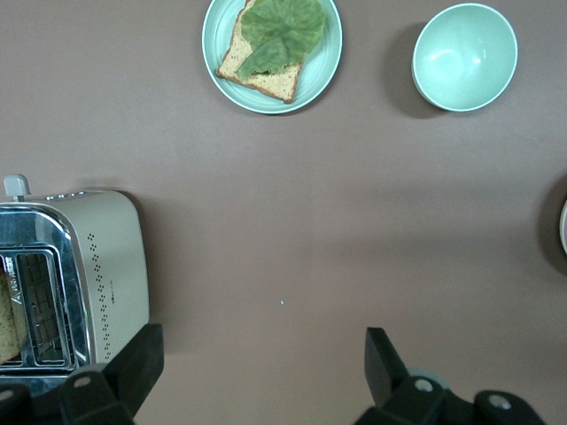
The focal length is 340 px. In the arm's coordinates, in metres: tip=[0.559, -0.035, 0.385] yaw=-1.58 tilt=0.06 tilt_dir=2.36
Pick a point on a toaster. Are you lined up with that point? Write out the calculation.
Toaster: at (73, 260)
Where the gripper would land: (290, 224)
Error right in the picture ~ -0.241 m
Error up in the picture ~ -0.012 m
Picture right, in the arm's axes = (cos(yaw), sin(yaw)) = (cos(-1.58), sin(-1.58)) = (-0.009, -1.000)
Picture up, in the arm's axes = (-sin(yaw), cos(yaw)) = (1.000, -0.009)
Move = error right * picture right + error up * picture up = -0.241 * (-0.009, -1.000) + (-0.012) * (1.000, -0.009) = (-0.010, 0.241) m
Target = tip + move = (0.559, -0.035) + (-0.010, 0.241) = (0.549, 0.206) m
Length of the move = sqrt((-0.010)**2 + 0.241**2) = 0.241 m
Lined up (within 0.02 m)? 0.241 >= 0.02, so no
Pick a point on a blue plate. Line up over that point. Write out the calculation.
Blue plate: at (320, 66)
Where the gripper would land: (290, 224)
Error right in the picture ~ 0.049 m
Error up in the picture ~ 0.232 m
Picture right, in the arm's axes = (cos(yaw), sin(yaw)) = (cos(-1.58), sin(-1.58)) = (-0.009, -1.000)
Picture up, in the arm's axes = (-sin(yaw), cos(yaw)) = (1.000, -0.009)
Move = error right * picture right + error up * picture up = 0.049 * (-0.009, -1.000) + 0.232 * (1.000, -0.009) = (0.232, -0.051) m
Target = tip + move = (0.559, -0.035) + (0.232, -0.051) = (0.791, -0.086) m
Length of the move = sqrt(0.232**2 + (-0.051)**2) = 0.238 m
Lined up before the move (within 0.02 m)? 0.238 >= 0.02, so no
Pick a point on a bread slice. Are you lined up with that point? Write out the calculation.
Bread slice: at (280, 84)
Where the gripper would land: (290, 224)
Error right in the picture ~ -0.009 m
Error up in the picture ~ 0.207 m
Picture right, in the arm's axes = (cos(yaw), sin(yaw)) = (cos(-1.58), sin(-1.58)) = (-0.009, -1.000)
Picture up, in the arm's axes = (-sin(yaw), cos(yaw)) = (1.000, -0.009)
Move = error right * picture right + error up * picture up = -0.009 * (-0.009, -1.000) + 0.207 * (1.000, -0.009) = (0.207, 0.007) m
Target = tip + move = (0.559, -0.035) + (0.207, 0.007) = (0.766, -0.028) m
Length of the move = sqrt(0.207**2 + 0.007**2) = 0.207 m
Lined up (within 0.02 m)? 0.207 >= 0.02, so no
